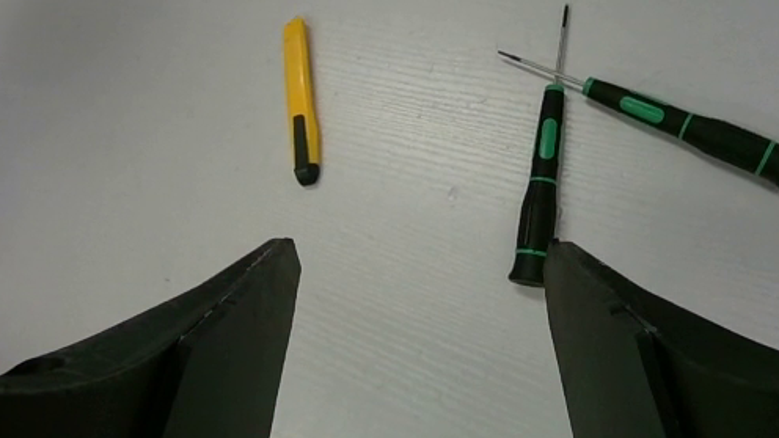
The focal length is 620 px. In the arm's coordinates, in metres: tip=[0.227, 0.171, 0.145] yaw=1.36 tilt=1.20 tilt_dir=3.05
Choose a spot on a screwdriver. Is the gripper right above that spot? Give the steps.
Screwdriver: at (724, 142)
Spot straight below the gripper: (517, 310)
Error right in the picture ≈ 0.094 m
Error up in the picture ≈ 0.066 m
Picture right, in the arm's axes = (cos(yaw), sin(yaw)) = (cos(1.36), sin(1.36)) = (0.209, 0.978)
Picture up, in the arm's axes = (-sin(yaw), cos(yaw)) = (-0.978, 0.209)
Move = error right × picture right + error up × picture up = 0.094 × (0.209, 0.978) + 0.066 × (-0.978, 0.209) = (-0.045, 0.106) m
Target = tip + move = (0.227, 0.171) + (-0.045, 0.106) = (0.182, 0.277) m
Distance to move = √((-0.045)² + 0.106²) = 0.115 m
Lined up (within 0.02 m)? 0.115 ≥ 0.02, so no
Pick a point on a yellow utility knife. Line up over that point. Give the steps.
Yellow utility knife: at (305, 134)
Spot straight below the gripper: (517, 310)
Error right in the picture ≈ -0.108 m
Error up in the picture ≈ 0.095 m
Picture right, in the arm's axes = (cos(yaw), sin(yaw)) = (cos(1.36), sin(1.36)) = (0.209, 0.978)
Picture up, in the arm's axes = (-sin(yaw), cos(yaw)) = (-0.978, 0.209)
Move = error right × picture right + error up × picture up = -0.108 × (0.209, 0.978) + 0.095 × (-0.978, 0.209) = (-0.115, -0.086) m
Target = tip + move = (0.227, 0.171) + (-0.115, -0.086) = (0.112, 0.085) m
Distance to move = √((-0.115)² + (-0.086)²) = 0.144 m
Lined up already (within 0.02 m)? 0.144 ≥ 0.02, so no
